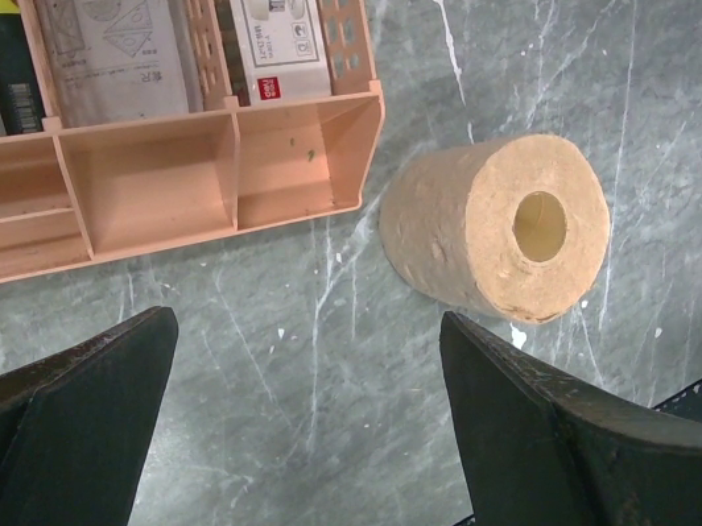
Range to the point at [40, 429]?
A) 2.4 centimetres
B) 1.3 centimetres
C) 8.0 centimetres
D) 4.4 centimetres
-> C
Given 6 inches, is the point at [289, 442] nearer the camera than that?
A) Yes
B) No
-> B
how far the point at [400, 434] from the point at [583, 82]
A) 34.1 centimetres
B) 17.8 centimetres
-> A
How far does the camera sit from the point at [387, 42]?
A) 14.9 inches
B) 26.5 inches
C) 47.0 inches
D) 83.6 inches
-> A
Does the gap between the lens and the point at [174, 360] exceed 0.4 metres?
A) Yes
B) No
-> B
